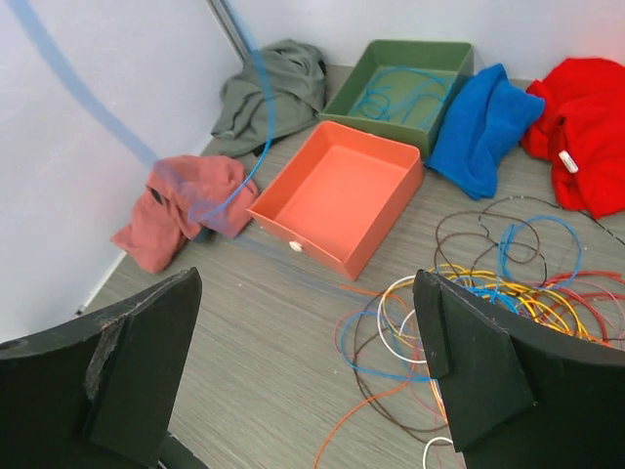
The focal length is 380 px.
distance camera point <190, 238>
0.621 meters

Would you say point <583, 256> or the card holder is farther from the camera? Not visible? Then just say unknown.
unknown

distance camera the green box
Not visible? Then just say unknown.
0.668 meters

